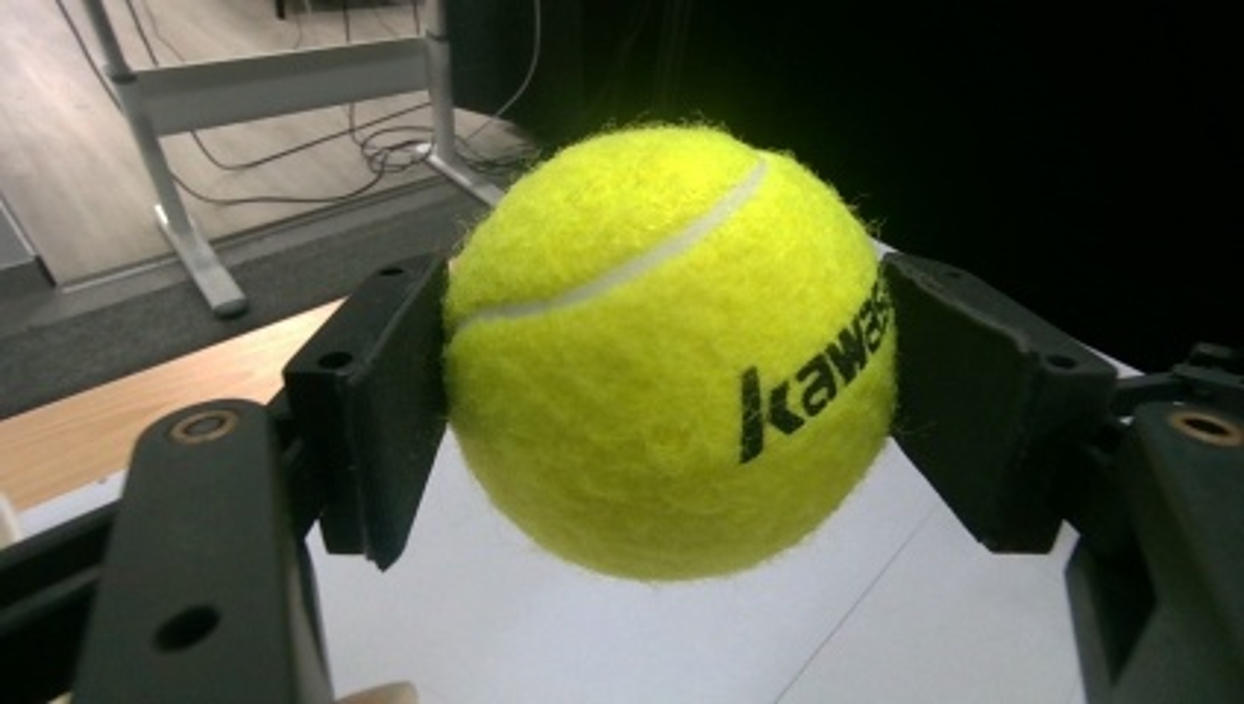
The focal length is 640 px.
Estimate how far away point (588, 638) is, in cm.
29.1
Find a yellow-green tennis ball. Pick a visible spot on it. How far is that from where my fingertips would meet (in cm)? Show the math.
Where the fingertips would meet: pixel (649, 324), depth ≈ 10.8 cm
Yellow-green tennis ball: pixel (670, 318), depth ≈ 6.2 cm
Forward = object depth - fingertip depth = 6.2 - 10.8 = -4.6 cm
Right of the fingertips ≈ 0.0 cm
Down from the fingertips ≈ 0.1 cm
Total distance = √(forward² + right² + down²) = √((-4.6)² + 0.0² + 0.1²) = 4.6 cm
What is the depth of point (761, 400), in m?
0.064
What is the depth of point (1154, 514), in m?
0.061
